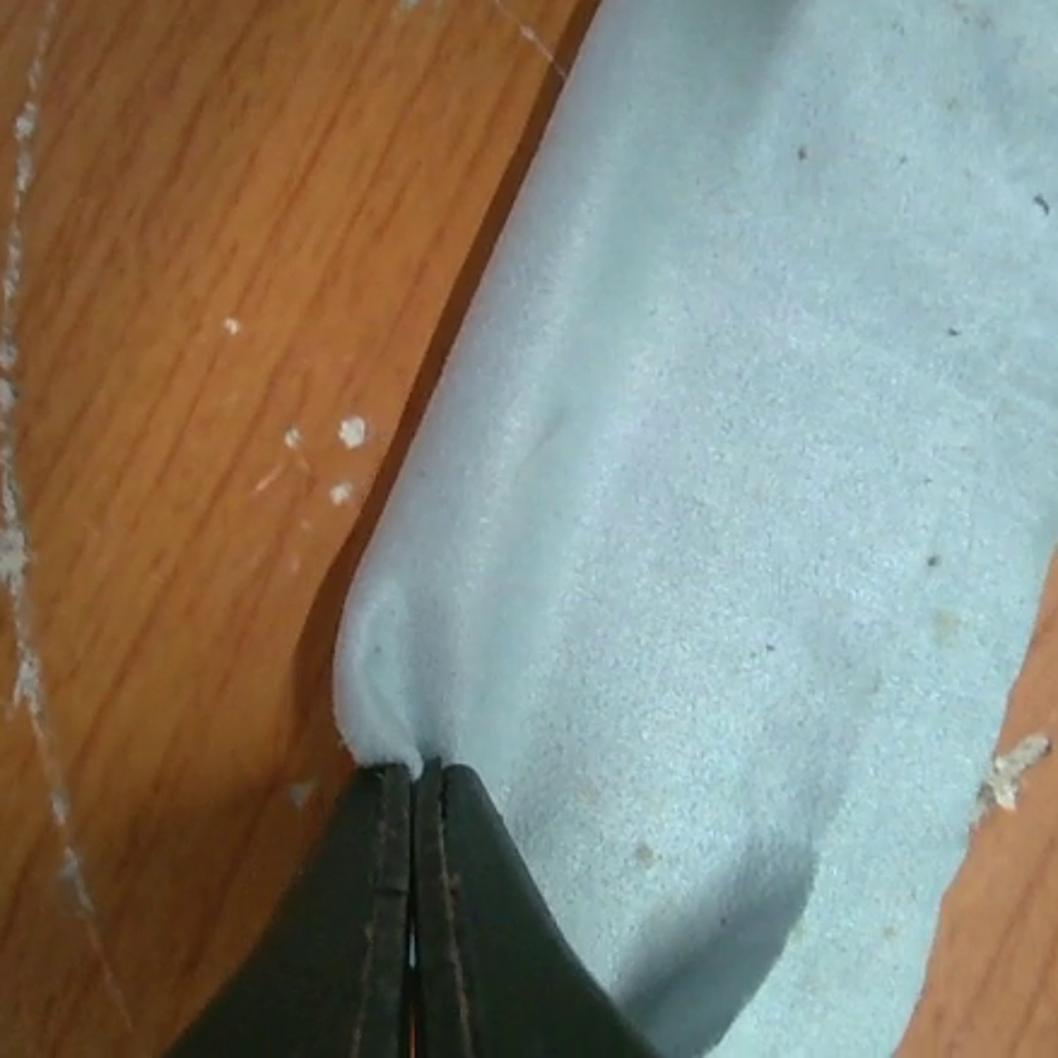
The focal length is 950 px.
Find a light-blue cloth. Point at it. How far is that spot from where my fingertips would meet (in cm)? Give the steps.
Where the fingertips would meet: at (408, 827), depth ≈ 9.5 cm
Light-blue cloth: at (731, 504), depth ≈ 10.4 cm
Ahead = object depth - fingertip depth = 10.4 - 9.5 = 0.9 cm
Right of the fingertips ≈ 3.6 cm
Down from the fingertips ≈ -3.2 cm
Straight-line distance = sqrt(ahead^2 + right^2 + down^2) = sqrt(0.9^2 + 3.6^2 + (-3.2)^2) = 4.9 cm
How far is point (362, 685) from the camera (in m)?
0.097
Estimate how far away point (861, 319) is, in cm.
10.7
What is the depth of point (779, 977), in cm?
10.0
